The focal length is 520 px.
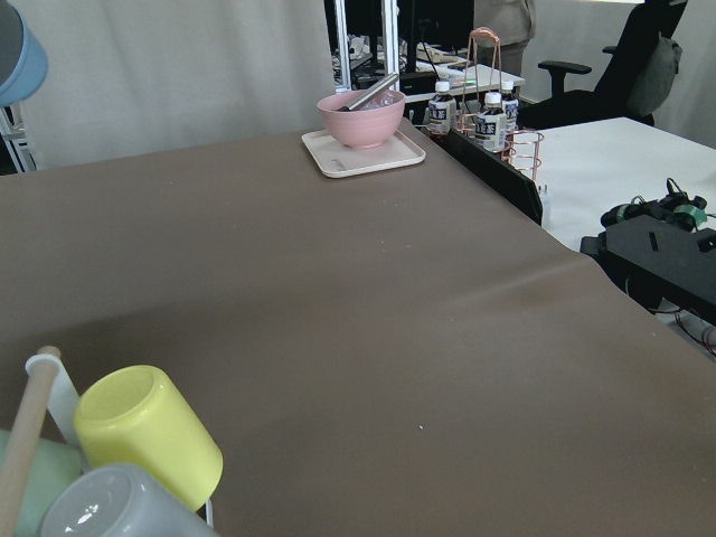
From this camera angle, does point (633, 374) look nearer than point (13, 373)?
Yes

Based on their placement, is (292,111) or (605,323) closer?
(605,323)

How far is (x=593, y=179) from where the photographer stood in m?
1.161

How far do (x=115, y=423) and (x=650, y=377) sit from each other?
0.464m

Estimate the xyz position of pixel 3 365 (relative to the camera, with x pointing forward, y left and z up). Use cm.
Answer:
(60.2, 41.5, -11.5)

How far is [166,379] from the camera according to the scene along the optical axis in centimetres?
31.4

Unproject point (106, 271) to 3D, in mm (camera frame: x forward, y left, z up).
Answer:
(776, 379, -7)

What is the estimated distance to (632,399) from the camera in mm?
475

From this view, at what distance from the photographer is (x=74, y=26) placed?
161.8 cm

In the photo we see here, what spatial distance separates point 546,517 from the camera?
1.265ft

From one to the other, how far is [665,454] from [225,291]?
0.526 meters

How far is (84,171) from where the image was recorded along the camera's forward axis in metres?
1.205

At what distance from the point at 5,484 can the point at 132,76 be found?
175.3cm

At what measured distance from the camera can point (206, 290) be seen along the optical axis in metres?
0.705

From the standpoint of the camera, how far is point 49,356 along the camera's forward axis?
12.30 inches

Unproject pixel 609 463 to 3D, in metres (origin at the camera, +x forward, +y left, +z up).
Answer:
(0.420, -0.203, -0.160)

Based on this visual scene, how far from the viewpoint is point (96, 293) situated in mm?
724

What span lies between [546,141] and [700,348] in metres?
0.884

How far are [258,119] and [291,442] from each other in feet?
5.255

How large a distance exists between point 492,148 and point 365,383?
0.700m

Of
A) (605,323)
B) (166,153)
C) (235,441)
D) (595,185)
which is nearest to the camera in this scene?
(235,441)

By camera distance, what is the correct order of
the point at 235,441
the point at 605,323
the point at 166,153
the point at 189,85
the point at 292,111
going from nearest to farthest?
the point at 235,441 → the point at 605,323 → the point at 166,153 → the point at 189,85 → the point at 292,111

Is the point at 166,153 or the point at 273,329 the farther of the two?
the point at 166,153
